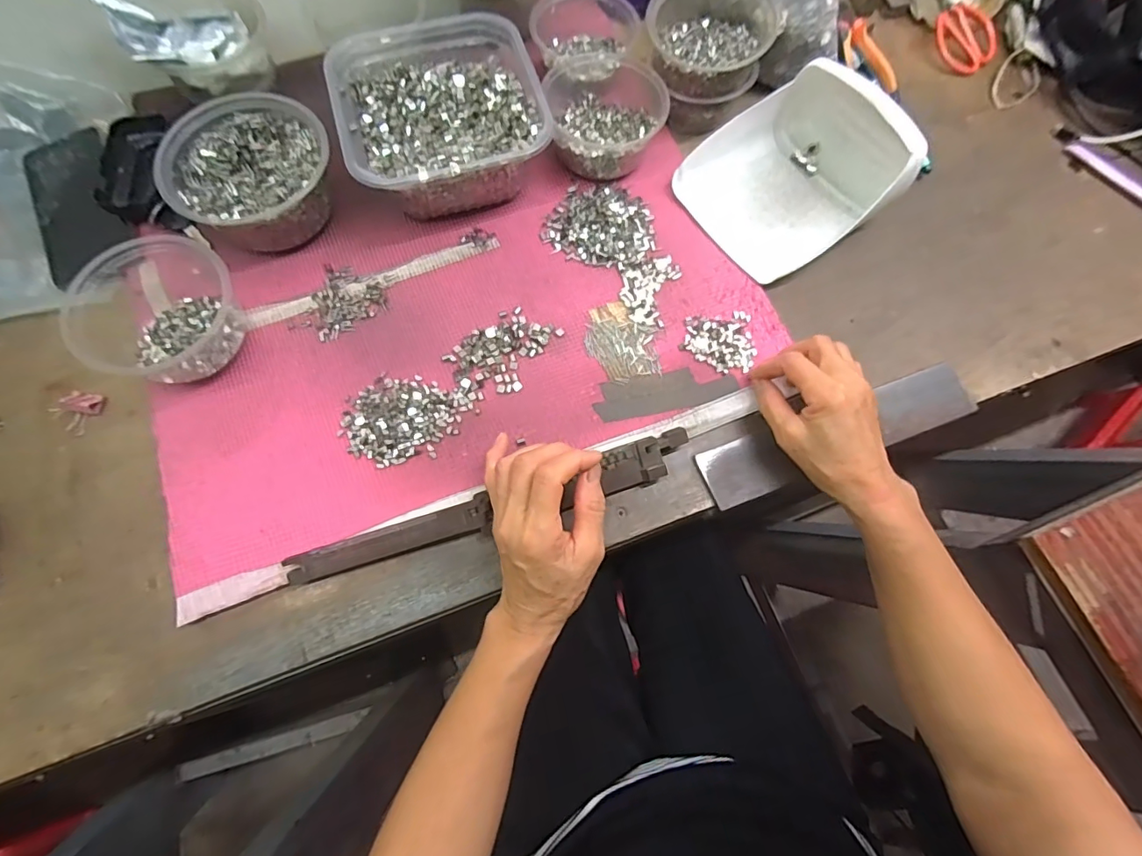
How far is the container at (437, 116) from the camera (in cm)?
47.3
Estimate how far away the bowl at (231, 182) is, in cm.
45.5
